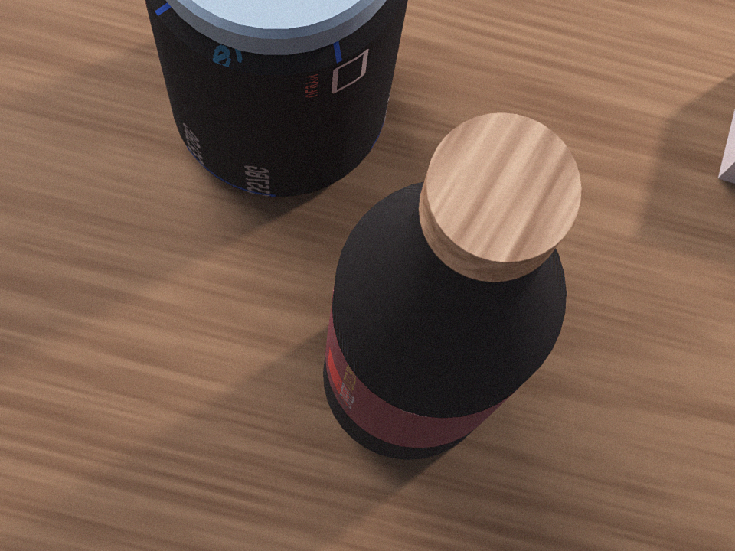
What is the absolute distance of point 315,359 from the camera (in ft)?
1.62

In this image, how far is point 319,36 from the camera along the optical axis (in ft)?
1.22

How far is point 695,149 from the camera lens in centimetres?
51.9

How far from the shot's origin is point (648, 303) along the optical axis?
0.50m

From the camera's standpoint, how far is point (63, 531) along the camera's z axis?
0.47 m

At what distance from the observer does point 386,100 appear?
474 mm

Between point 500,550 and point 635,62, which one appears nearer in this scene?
point 500,550

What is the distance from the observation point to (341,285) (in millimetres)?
353

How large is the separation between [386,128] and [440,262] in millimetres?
234

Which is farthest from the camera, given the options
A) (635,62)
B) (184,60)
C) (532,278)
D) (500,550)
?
(635,62)

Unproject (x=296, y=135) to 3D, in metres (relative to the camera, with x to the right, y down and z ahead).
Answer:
(-0.022, -0.044, 0.436)

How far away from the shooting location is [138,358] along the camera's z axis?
49.0cm

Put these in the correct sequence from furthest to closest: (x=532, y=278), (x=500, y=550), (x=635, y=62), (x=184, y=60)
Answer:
(x=635, y=62) → (x=500, y=550) → (x=184, y=60) → (x=532, y=278)

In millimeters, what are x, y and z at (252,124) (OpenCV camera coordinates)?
(-35, -46, 426)

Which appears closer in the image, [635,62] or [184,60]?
[184,60]

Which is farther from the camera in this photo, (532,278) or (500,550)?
(500,550)

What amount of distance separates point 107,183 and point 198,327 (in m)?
0.06

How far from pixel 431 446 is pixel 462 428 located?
3.7cm

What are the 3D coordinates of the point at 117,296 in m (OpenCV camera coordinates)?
(-0.089, 0.007, 0.495)

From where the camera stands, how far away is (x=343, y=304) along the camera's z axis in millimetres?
352

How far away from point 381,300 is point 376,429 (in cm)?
10.8

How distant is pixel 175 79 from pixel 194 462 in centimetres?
13.6

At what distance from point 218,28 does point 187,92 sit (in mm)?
62
